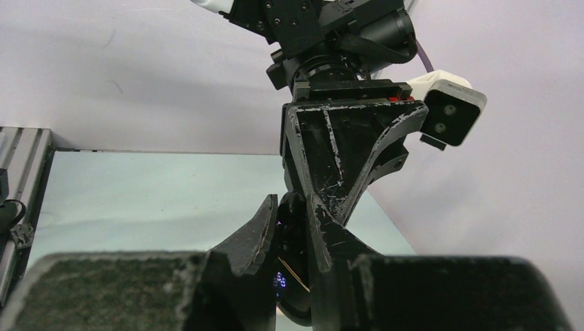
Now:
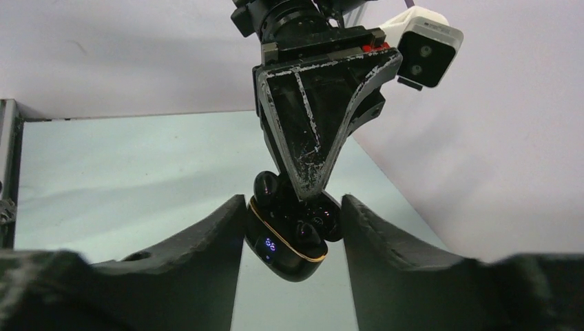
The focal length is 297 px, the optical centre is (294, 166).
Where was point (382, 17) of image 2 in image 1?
[399, 77]
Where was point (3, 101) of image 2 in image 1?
[40, 130]
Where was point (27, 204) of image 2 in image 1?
[45, 230]
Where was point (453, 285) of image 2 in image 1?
on the gripper
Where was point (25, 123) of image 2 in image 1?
[56, 152]
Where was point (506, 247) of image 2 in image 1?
hidden
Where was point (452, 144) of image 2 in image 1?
[467, 202]
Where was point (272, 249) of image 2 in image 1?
moved
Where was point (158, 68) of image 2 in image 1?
[185, 110]
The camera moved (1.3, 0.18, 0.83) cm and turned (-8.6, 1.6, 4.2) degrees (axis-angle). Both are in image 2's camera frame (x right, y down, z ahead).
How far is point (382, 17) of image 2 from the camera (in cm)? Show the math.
In image 1: (399, 77)
Lens distortion: small
With the camera's turn undone = (399, 77) rotated by (8.6, -1.6, -4.2) degrees = (387, 19)
Disparity in x = 387 − 382 = 5 px, too small to triangulate
Depth by eye ≈ 70.0 cm
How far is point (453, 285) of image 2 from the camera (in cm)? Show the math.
In image 1: it moves with the camera, so can't triangulate
Depth by eye ≈ 4.8 cm
